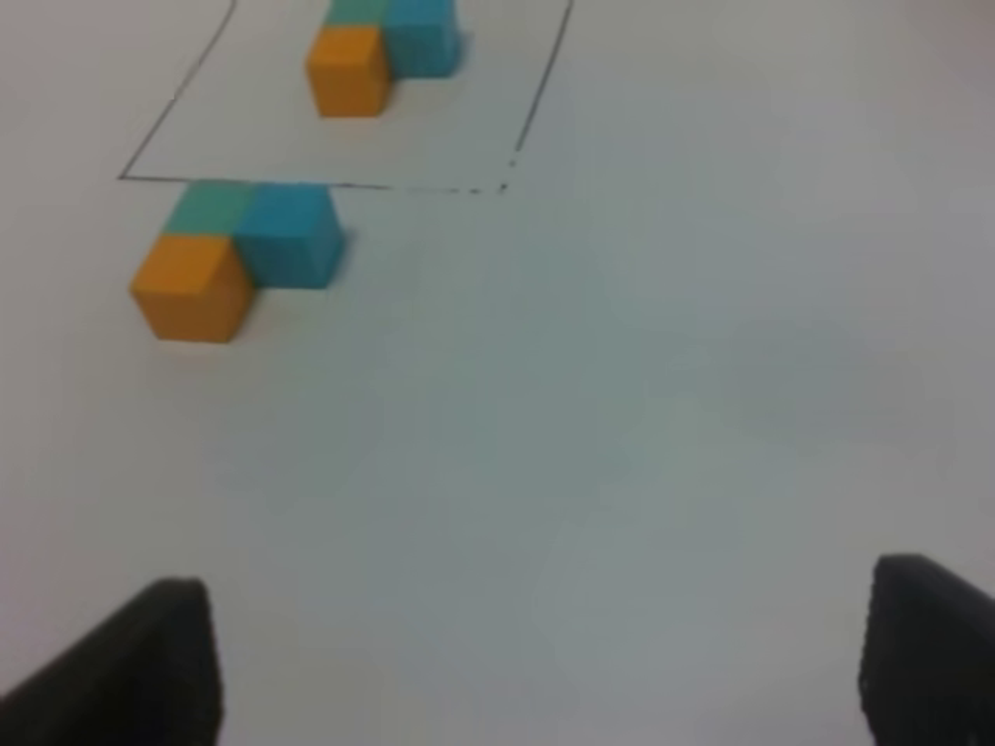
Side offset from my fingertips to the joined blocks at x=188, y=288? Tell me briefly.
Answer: Around 5.6 inches left.
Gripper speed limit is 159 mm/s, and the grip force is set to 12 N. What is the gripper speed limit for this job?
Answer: 159 mm/s
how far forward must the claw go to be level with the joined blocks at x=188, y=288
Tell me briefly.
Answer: Estimated 13.7 inches.
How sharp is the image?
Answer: The image is soft and slightly blurry.
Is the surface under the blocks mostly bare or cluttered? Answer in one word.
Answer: Bare
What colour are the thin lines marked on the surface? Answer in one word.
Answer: Black
